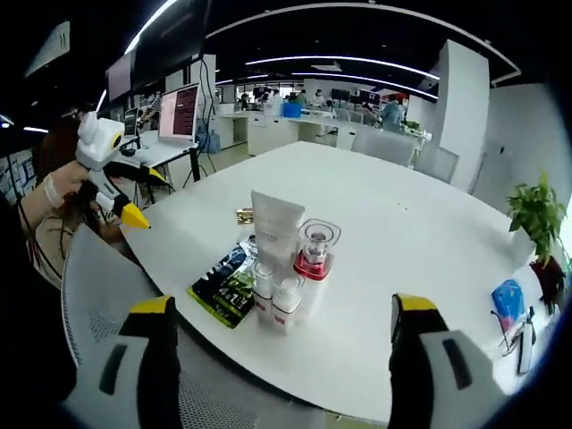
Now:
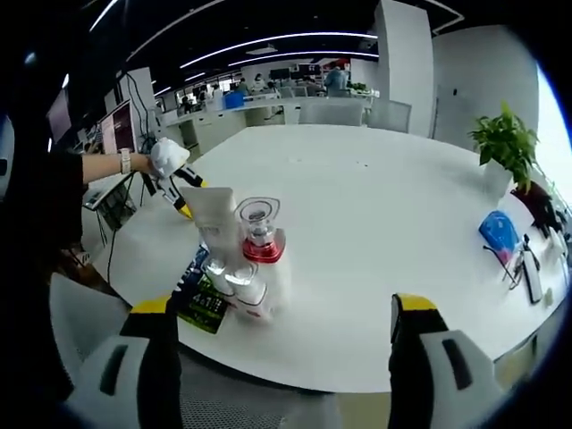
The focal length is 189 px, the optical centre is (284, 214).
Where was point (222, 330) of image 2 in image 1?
[241, 327]
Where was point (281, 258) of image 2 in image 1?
[325, 279]
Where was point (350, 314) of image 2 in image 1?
[361, 342]
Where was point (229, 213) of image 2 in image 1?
[294, 227]
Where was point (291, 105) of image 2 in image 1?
[346, 129]
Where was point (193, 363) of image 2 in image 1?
[203, 352]
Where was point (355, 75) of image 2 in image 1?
[411, 113]
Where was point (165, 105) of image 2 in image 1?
[223, 96]
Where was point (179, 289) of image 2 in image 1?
[207, 278]
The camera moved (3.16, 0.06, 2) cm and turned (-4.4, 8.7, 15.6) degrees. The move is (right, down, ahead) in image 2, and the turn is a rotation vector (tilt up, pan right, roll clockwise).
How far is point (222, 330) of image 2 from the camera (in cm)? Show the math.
In image 1: (241, 327)
Lens distortion: too large to triangulate
Estimated depth ≈ 21.9 cm
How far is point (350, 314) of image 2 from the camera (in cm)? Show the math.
In image 1: (361, 342)
Lens distortion: too large to triangulate
Estimated depth ≈ 22.3 cm
